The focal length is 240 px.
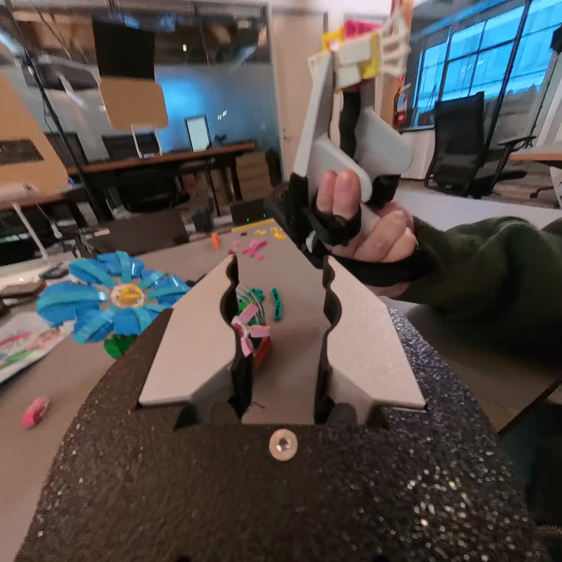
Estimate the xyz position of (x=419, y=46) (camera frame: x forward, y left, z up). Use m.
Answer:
(4.581, -2.682, 4.547)

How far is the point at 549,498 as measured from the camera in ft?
0.471

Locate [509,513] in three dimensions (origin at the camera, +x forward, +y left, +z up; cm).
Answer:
(4.4, -4.3, -4.3)

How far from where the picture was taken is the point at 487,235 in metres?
0.213

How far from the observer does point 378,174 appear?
179 mm

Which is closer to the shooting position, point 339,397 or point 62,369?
point 339,397

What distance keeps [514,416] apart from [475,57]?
279.67 inches

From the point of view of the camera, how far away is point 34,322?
348 mm

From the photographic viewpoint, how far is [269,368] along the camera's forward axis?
0.230 metres

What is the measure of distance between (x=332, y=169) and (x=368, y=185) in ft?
0.092

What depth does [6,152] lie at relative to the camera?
41.5 cm

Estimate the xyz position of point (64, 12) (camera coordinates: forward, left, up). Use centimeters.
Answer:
(255.7, 234.5, 291.6)

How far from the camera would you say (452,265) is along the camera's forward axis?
208 mm

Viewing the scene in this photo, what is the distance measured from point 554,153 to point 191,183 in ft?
12.488

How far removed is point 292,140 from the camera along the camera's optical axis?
13.376 ft

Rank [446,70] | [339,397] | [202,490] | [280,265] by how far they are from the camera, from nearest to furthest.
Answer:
[202,490] → [339,397] → [280,265] → [446,70]

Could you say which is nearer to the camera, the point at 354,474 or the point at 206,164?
the point at 354,474

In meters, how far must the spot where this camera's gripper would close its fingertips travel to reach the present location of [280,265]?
0.266

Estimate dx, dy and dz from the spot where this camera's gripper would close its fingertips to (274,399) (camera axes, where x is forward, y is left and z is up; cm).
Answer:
(4.9, 0.6, -11.7)

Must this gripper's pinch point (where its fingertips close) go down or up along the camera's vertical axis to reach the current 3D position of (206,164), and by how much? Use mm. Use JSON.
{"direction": "up", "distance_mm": 803}

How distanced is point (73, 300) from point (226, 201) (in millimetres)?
4241

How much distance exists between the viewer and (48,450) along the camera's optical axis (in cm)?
18.7

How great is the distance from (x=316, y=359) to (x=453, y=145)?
2.401 metres

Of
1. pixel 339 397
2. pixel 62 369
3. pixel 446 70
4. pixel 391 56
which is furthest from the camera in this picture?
pixel 446 70

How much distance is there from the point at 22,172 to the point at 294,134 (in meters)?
4.356

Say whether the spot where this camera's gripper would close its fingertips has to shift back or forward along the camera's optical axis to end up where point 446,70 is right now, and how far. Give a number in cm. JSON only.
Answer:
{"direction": "forward", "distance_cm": 452.3}
